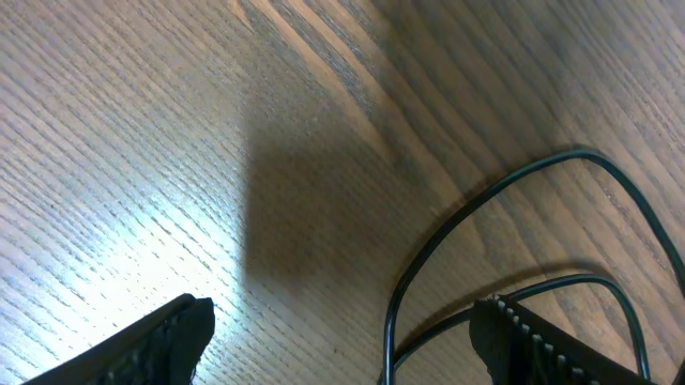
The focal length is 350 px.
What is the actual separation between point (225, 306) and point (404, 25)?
0.445ft

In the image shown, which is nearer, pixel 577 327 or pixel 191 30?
pixel 191 30

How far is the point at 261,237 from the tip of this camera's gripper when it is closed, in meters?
0.057

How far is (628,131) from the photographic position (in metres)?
0.162

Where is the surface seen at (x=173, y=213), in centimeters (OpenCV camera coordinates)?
(-6.6, 0.8, 13.4)

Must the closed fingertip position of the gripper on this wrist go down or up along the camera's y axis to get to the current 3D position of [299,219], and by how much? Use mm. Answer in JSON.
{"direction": "up", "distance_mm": 23}

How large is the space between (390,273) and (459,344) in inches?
1.92

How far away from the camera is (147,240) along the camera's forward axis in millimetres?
133

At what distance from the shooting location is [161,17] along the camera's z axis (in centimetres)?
12.7

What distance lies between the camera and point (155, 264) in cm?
13.4

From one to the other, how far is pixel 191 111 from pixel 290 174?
0.044 metres

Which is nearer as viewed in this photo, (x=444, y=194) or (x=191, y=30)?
(x=191, y=30)

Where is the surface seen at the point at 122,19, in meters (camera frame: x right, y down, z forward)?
(-0.081, -0.063, 0.125)

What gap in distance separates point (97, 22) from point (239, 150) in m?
0.066

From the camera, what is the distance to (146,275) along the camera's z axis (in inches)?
5.28

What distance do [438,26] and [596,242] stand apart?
125mm

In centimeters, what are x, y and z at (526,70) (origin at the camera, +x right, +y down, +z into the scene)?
(7.9, -5.4, 15.2)

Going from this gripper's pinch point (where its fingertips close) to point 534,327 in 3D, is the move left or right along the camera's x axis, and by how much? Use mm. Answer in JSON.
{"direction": "right", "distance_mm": 42}

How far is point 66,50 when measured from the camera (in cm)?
12.3

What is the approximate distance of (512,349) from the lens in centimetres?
8.1

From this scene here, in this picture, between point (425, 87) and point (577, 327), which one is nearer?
point (425, 87)

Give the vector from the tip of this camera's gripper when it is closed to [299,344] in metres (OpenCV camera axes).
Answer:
(-0.019, 0.030, 0.051)

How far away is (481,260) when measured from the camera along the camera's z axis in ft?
0.511

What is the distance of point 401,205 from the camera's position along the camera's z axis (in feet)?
0.485

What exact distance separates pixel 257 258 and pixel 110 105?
0.079 m
